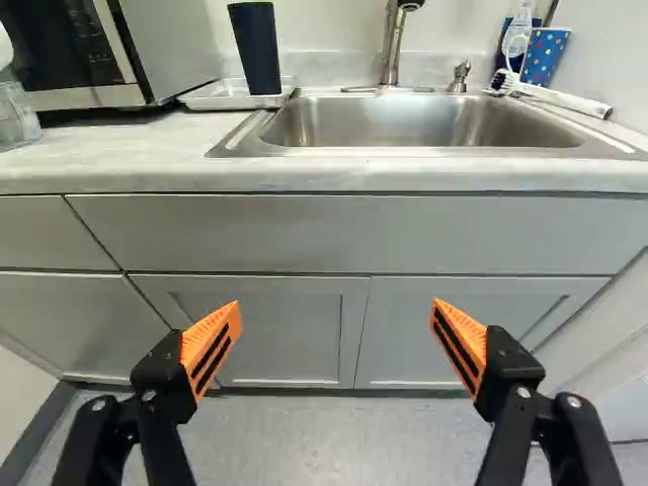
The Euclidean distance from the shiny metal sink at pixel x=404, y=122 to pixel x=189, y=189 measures 58.2 cm.
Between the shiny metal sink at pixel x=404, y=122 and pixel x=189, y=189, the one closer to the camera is pixel x=189, y=189.
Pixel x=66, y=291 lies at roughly 48.8 cm from the camera.
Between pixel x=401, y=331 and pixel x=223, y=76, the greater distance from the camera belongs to pixel x=223, y=76.
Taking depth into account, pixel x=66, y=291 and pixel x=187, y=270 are 28.7 cm apart.
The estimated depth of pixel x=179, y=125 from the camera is 44.3 cm.
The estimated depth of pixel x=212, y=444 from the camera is 70.7 cm.
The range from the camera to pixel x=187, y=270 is 44.8 cm.
